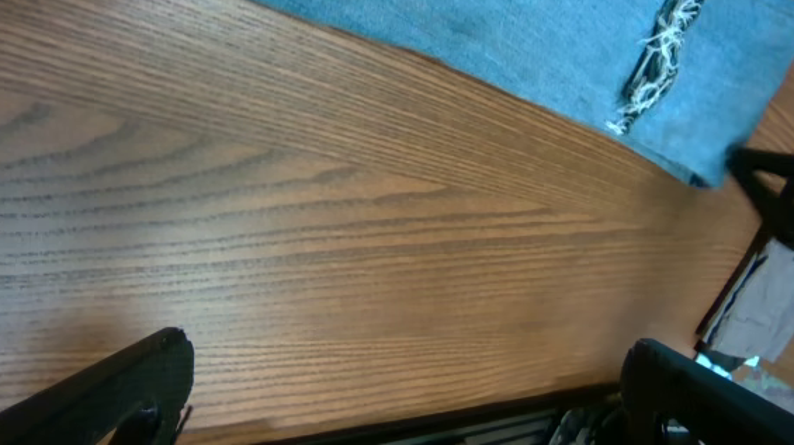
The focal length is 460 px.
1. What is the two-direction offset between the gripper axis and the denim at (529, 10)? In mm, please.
72 mm right / 51 mm up
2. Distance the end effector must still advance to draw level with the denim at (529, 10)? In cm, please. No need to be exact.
22 cm
